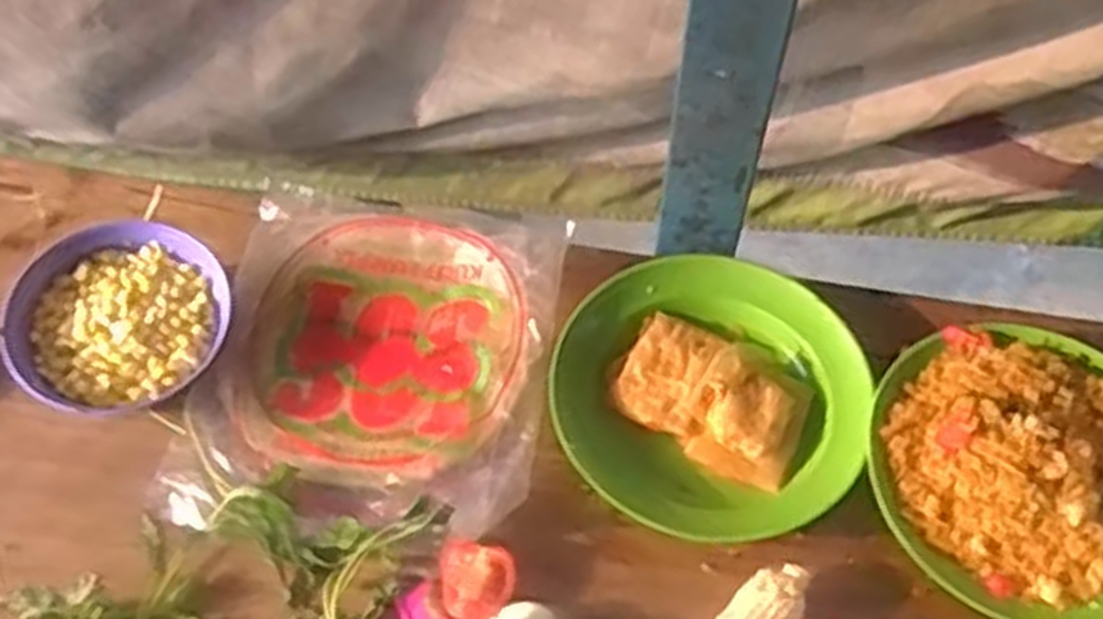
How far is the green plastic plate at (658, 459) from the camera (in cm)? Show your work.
Edges: (547, 398), (874, 398)
Actual size ≈ 22.3 cm
Size in pixels = 874 - 547 = 327 px
Focal length ≈ 1120 px
Distance from the camera = focal length · actual size / size in pixels = 1120 · 22.3 / 327 = 76.4 cm
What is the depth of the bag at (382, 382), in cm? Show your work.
Edges: (182, 403), (543, 403)
Actual size ≈ 24.8 cm
Size in pixels = 543 - 182 = 361 px
Distance from the camera = focal length · actual size / size in pixels = 1120 · 24.8 / 361 = 76.9 cm
